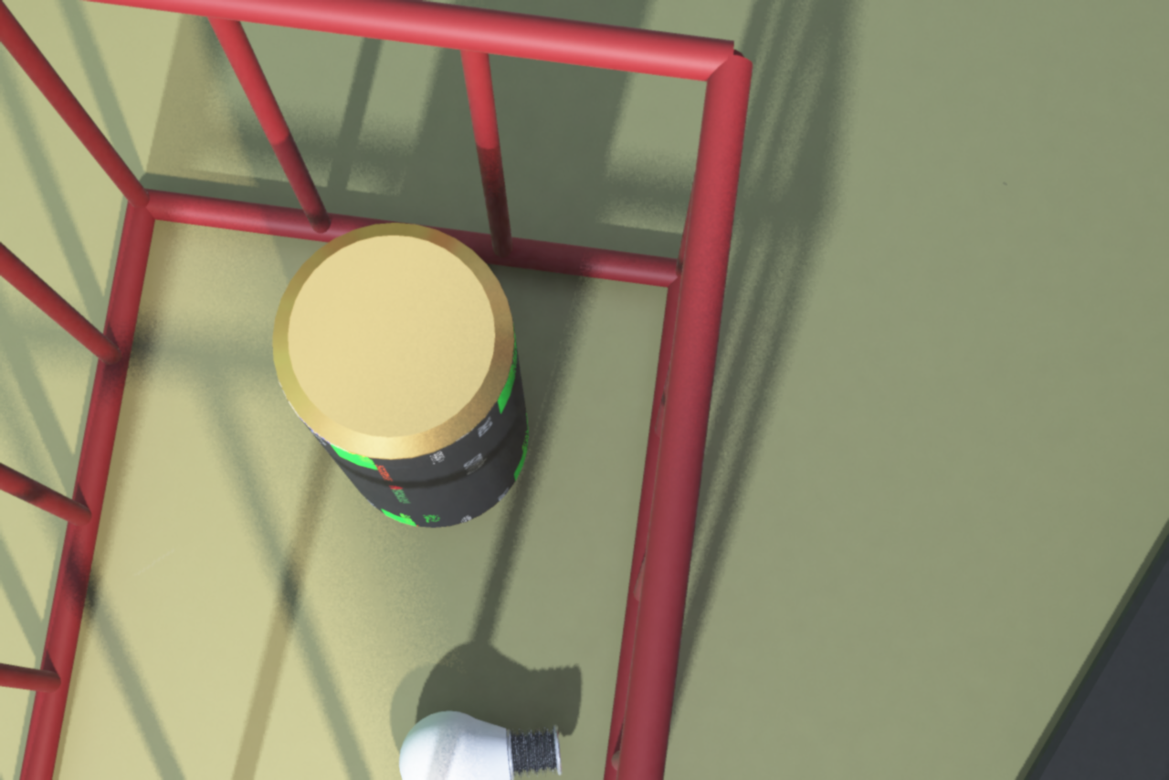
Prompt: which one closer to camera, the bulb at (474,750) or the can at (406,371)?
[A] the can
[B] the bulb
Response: A

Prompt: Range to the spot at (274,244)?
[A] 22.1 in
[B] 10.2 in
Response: A

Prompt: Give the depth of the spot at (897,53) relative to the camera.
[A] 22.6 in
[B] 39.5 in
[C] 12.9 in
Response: A

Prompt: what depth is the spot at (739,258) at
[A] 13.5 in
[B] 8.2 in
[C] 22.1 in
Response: C

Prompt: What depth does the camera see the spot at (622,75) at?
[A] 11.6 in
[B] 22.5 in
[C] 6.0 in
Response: B

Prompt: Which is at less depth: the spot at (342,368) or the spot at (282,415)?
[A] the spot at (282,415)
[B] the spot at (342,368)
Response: B

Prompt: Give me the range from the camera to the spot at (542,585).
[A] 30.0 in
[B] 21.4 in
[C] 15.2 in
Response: B

